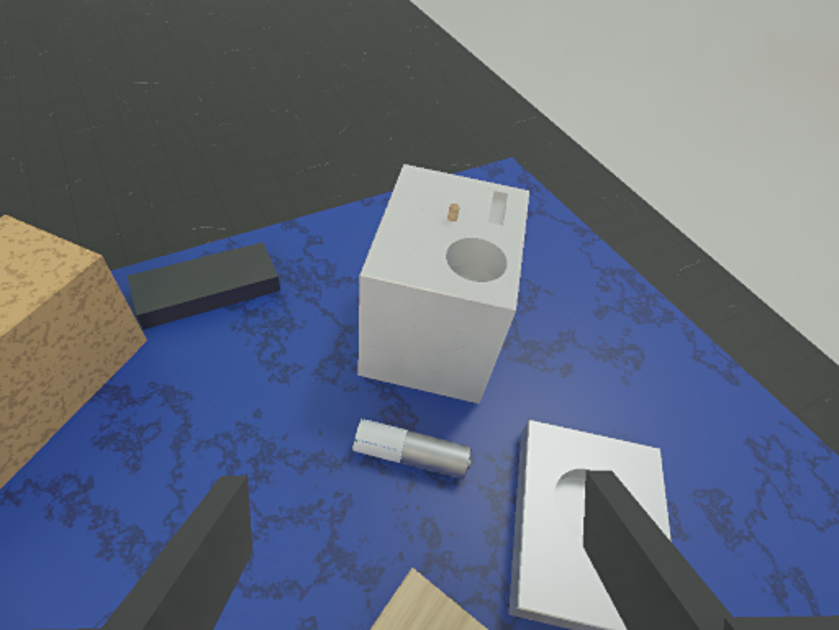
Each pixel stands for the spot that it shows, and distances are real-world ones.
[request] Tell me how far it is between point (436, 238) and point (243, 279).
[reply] 11.6 cm.
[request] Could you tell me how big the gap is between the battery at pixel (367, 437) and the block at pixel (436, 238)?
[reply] 2.7 cm.
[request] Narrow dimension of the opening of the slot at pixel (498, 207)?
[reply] 0.7 cm.
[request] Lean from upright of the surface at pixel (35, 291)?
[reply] 90 deg.
